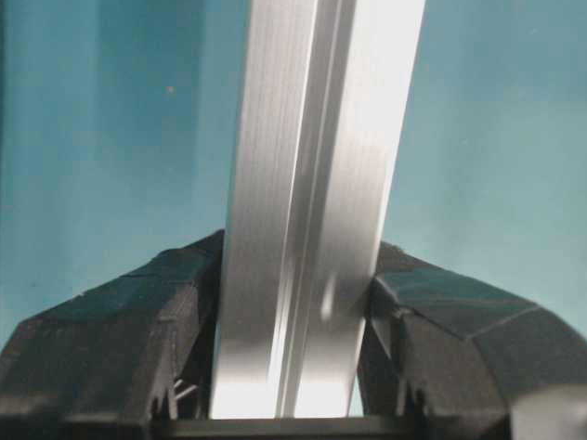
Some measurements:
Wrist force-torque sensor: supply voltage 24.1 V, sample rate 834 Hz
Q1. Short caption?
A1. Silvery metal shape against teal

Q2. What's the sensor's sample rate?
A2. 834 Hz

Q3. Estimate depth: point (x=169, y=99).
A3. approximately 13 in

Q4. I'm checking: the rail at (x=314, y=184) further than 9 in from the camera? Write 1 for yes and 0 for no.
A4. 0

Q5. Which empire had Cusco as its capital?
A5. The Inca Empire

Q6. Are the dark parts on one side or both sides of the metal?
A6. Both sides

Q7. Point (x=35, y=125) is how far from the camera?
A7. approximately 13 in

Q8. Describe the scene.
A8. A long, silvery shape with a brushed-metal look and a darker groove down its length rises from the bottom of the view. Dark, angular parts sit on either side of its lower end. The background is a plain teal surface with a few faint specks.

